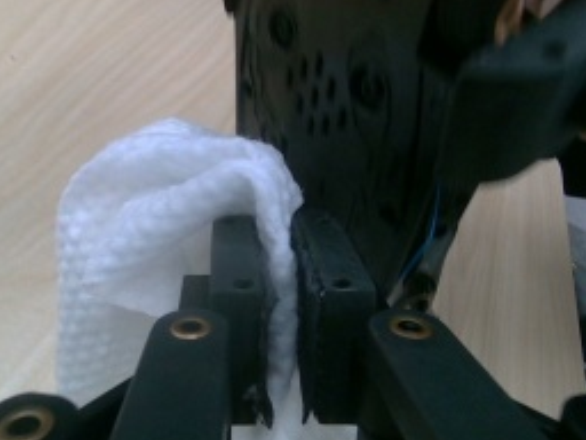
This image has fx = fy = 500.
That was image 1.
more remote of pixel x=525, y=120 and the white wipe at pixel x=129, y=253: the white wipe at pixel x=129, y=253
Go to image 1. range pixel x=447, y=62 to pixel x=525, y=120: 0.6in
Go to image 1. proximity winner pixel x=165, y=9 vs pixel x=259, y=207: pixel x=259, y=207
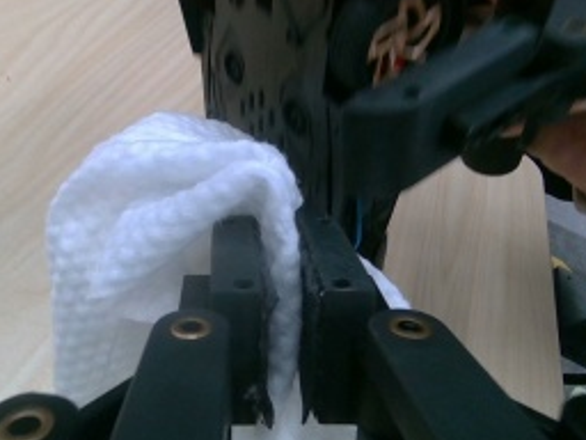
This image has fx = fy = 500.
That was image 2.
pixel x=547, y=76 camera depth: 3.9in
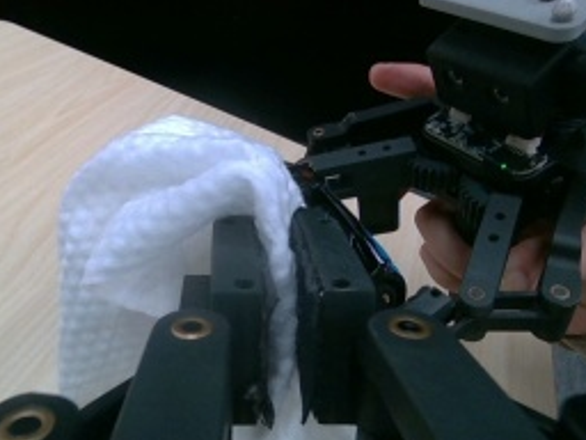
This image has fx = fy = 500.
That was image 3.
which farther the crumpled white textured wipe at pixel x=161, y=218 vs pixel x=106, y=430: the crumpled white textured wipe at pixel x=161, y=218
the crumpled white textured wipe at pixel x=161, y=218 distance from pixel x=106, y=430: 1.8in
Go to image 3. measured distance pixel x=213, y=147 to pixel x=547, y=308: 4.4in
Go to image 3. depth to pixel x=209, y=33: 35.1in
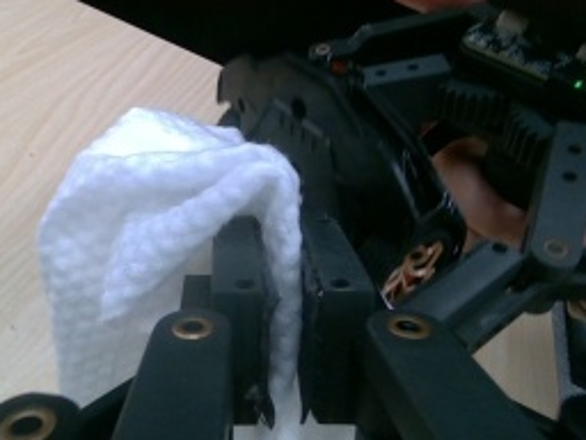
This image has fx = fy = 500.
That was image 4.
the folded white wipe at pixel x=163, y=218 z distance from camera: 3.8in
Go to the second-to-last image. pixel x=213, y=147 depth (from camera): 4.0in
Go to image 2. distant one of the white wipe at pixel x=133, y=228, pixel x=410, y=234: pixel x=410, y=234
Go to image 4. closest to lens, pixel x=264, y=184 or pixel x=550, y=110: pixel x=264, y=184
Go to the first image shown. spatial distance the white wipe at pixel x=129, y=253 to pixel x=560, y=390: 9.4in
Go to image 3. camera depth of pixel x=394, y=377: 2.5in
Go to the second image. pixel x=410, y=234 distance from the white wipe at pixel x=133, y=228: 9.2in
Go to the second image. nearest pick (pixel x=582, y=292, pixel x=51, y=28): pixel x=51, y=28
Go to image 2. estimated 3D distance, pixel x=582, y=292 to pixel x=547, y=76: 61.2in
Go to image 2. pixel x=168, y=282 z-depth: 4.4in
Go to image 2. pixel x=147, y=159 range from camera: 3.9in
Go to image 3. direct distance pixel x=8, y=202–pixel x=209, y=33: 25.9in
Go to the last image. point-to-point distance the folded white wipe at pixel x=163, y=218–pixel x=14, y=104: 11.4in
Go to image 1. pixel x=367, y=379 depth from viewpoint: 3.0in
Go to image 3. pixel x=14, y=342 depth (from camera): 10.1in
